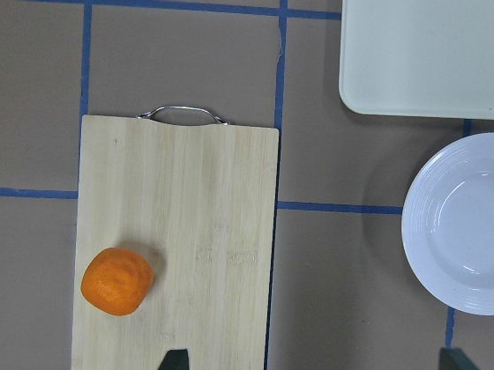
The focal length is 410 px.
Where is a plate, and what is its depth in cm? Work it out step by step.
Location: (479, 219)
Edge pixels: (479, 134), (479, 314)
Size in the image = 314 - 134 = 180 px
Actual size ≈ 22.0 cm
Distance = focal length * actual size / size in the image = 410 * 22.0 / 180 = 50.1 cm
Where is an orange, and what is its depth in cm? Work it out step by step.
Location: (116, 285)
Edge pixels: (99, 309), (134, 252)
Size in the image = sqrt((134 - 99)^2 + (309 - 252)^2) = 67 px
Actual size ≈ 7.2 cm
Distance = focal length * actual size / size in the image = 410 * 7.2 / 67 = 44.1 cm
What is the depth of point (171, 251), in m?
0.513
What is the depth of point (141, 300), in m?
0.468
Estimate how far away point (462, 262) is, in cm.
52.2
